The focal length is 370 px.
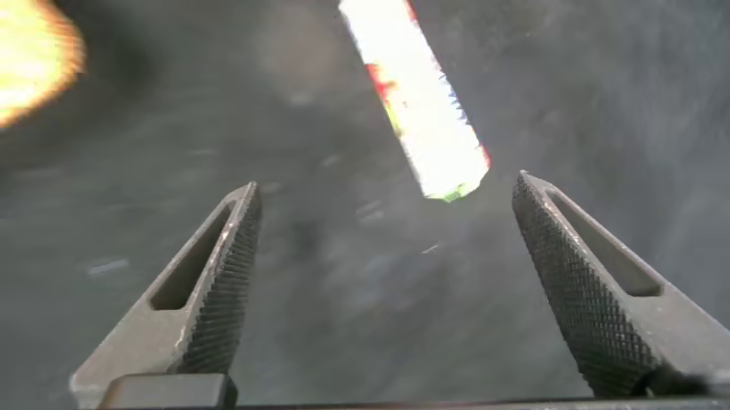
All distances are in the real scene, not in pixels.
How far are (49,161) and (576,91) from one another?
327 mm

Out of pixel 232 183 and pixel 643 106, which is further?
pixel 643 106

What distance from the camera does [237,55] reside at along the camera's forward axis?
0.636ft

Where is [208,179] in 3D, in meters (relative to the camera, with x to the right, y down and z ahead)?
(-0.072, -0.012, 0.176)

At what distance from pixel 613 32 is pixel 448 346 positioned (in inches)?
11.60

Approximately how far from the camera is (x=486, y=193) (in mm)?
228

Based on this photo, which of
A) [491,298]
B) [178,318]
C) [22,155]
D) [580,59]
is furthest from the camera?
[580,59]

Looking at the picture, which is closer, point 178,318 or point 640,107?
point 178,318

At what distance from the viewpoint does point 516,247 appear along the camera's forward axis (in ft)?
0.743

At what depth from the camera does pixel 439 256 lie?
20.8cm

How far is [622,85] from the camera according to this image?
29.4 cm

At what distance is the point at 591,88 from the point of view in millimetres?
282

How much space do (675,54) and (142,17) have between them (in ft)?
1.370

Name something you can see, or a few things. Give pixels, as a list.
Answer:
- pack [416,103]

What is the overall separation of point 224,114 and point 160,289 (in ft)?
0.398

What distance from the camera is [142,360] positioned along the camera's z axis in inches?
2.71

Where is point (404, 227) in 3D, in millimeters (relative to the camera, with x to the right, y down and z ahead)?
(26, 13, 204)

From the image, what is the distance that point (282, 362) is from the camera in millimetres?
169
